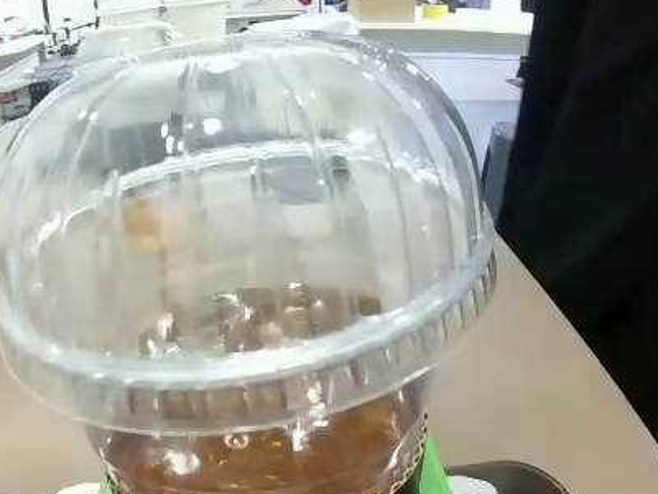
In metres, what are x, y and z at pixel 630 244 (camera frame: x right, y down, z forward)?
(0.195, -0.003, 0.352)

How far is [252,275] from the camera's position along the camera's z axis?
0.270 feet

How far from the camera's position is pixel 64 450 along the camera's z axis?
0.27 m

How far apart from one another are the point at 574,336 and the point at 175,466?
0.33m

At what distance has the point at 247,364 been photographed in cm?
8.0

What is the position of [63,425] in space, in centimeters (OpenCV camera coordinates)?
(-14.2, 9.5, 28.7)

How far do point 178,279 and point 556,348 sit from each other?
0.32 meters

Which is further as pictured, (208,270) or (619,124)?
(619,124)

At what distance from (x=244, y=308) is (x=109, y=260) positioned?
0.02m

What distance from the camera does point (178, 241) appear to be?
8.2 centimetres

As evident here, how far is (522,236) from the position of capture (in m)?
0.47

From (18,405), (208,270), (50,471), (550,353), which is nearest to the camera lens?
(208,270)

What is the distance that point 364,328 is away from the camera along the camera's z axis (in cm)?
8.4

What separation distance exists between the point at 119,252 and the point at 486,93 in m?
4.88

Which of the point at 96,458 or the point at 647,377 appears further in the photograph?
the point at 647,377

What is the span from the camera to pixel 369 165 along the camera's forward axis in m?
0.09

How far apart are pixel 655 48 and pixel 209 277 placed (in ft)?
1.11

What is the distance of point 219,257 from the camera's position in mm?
82

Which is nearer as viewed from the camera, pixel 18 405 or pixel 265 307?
pixel 265 307

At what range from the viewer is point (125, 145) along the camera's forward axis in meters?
0.08

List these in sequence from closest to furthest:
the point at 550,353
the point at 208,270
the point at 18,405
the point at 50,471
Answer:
the point at 208,270 → the point at 50,471 → the point at 18,405 → the point at 550,353

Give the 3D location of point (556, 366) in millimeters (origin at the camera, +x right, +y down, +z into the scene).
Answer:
(137, 70, 334)

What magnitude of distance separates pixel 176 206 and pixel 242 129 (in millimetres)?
15
